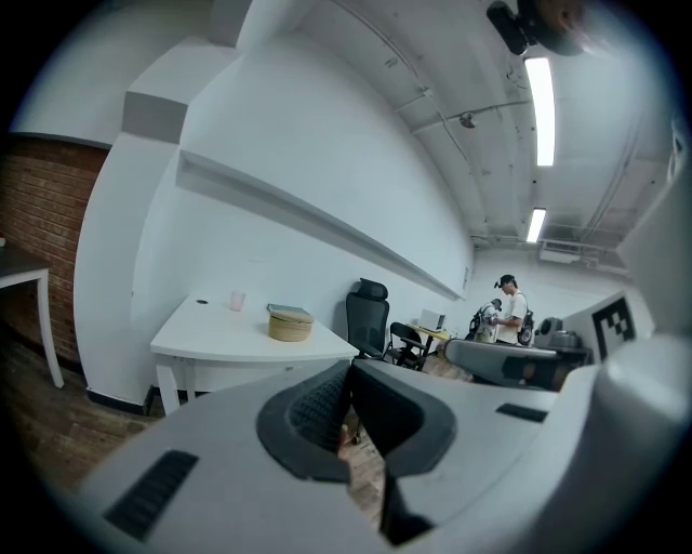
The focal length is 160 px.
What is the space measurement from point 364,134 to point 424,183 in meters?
1.130

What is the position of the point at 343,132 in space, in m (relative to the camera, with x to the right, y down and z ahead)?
(-0.038, -1.153, 1.057)

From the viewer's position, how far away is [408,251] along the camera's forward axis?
1774mm

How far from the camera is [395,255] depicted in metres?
1.758

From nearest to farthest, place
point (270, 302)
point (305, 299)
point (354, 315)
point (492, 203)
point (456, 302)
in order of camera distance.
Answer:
point (270, 302) < point (305, 299) < point (354, 315) < point (492, 203) < point (456, 302)

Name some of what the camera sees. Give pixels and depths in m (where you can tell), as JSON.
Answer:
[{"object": "person", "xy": [513, 315]}, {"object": "box", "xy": [289, 321], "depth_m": 0.657}]

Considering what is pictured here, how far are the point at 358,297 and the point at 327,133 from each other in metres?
1.338

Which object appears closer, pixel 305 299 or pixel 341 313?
pixel 305 299

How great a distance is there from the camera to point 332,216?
3.728 ft

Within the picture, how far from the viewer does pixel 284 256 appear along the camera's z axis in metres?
1.093

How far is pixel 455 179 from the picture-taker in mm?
2254

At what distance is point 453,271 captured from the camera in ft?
9.672

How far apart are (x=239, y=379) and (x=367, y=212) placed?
1.363 metres

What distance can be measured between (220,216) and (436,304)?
3.401m

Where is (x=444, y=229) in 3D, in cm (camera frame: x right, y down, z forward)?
(163.9, -78.2, 246.9)

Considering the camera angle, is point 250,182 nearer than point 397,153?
Yes

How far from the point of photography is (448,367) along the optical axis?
2.675 meters

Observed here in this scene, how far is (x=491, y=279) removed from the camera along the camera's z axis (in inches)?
145.59
